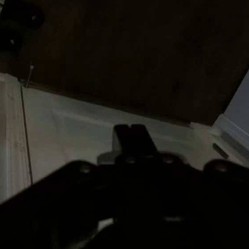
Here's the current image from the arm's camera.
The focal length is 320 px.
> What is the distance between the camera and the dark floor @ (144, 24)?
4.8 ft
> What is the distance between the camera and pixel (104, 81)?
5.0 ft
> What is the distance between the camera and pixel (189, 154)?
4.6 ft
